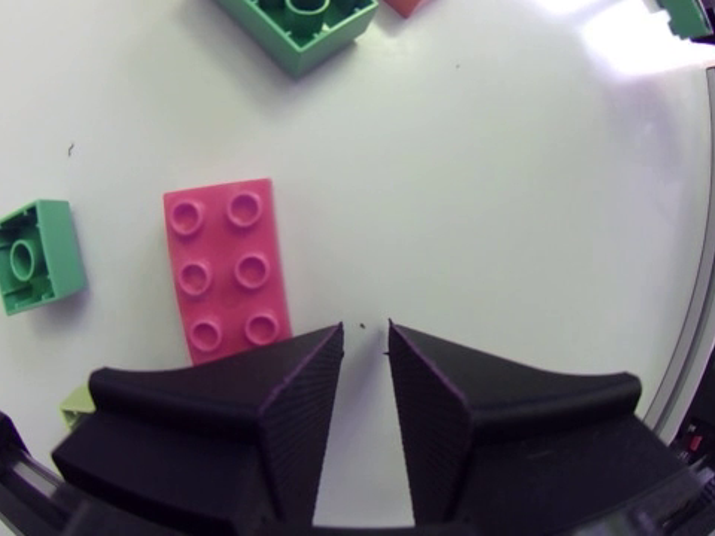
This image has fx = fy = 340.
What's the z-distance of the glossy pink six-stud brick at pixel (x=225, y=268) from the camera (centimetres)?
Approx. 8.4 centimetres
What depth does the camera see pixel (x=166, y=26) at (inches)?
Approx. 3.3 inches
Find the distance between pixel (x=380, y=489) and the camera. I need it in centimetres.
Approx. 13.1 centimetres
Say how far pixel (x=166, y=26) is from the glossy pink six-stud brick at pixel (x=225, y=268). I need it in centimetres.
Approx. 9.2 centimetres
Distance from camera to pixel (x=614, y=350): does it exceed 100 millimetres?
Yes
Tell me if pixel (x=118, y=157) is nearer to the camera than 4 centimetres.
No
